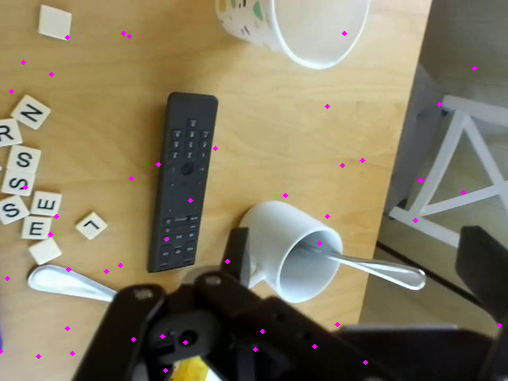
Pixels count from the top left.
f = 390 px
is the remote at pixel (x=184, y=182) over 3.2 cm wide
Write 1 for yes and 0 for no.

1

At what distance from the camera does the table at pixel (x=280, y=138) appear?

The table at pixel (x=280, y=138) sits about 43.1 cm away.

